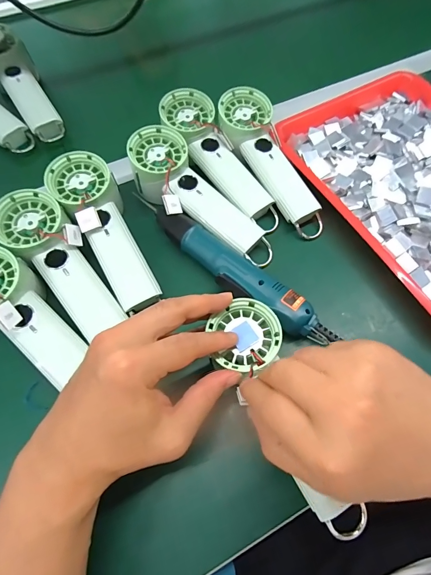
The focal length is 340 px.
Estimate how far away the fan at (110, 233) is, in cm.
34.1
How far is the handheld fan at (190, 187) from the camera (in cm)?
37.6
